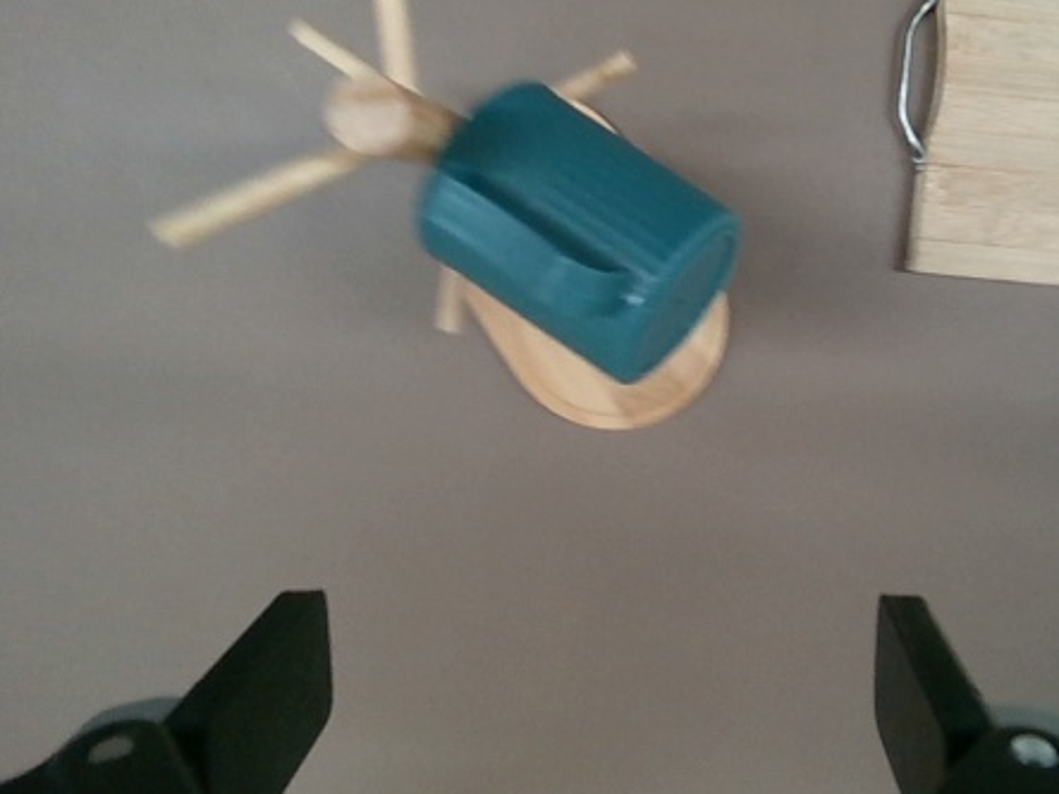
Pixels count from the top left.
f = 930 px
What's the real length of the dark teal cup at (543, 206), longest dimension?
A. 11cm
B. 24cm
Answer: A.
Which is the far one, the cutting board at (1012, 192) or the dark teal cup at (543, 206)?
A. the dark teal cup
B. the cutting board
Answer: B.
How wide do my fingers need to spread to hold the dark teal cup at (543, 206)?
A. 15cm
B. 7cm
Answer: B.
